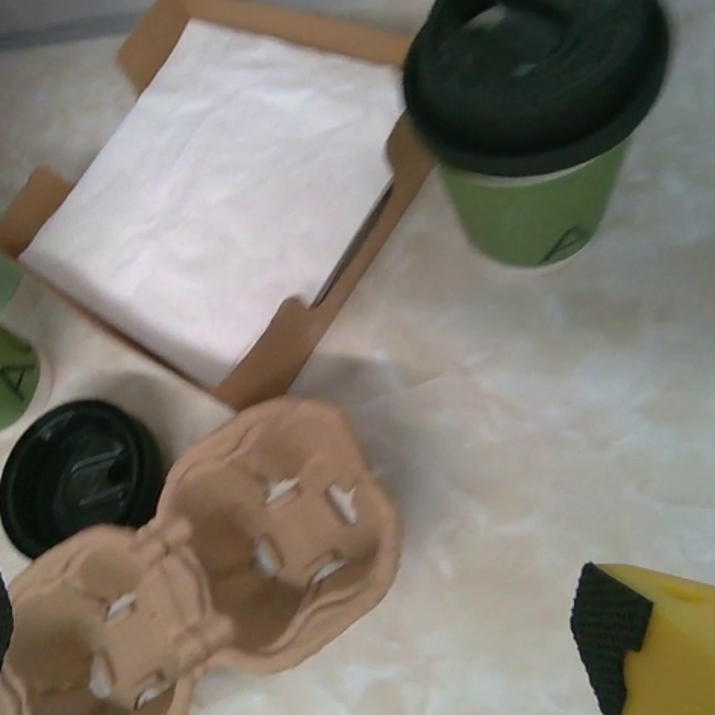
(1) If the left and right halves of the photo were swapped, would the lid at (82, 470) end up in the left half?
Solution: no
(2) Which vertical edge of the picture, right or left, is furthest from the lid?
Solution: right
